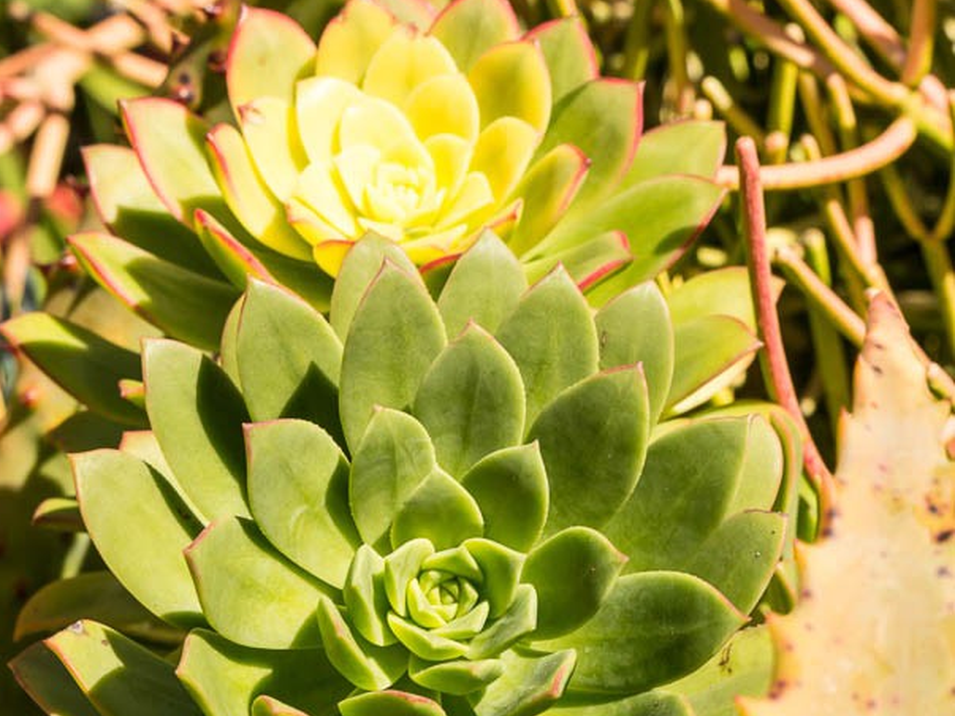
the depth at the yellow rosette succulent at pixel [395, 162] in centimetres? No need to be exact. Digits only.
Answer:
61
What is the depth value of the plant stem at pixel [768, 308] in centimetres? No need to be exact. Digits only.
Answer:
57
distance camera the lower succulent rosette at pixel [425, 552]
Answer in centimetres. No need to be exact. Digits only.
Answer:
55
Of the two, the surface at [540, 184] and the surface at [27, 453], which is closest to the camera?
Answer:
surface at [540, 184]
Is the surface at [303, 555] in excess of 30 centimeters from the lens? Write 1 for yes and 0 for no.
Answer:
1
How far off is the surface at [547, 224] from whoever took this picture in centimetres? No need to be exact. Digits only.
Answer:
59
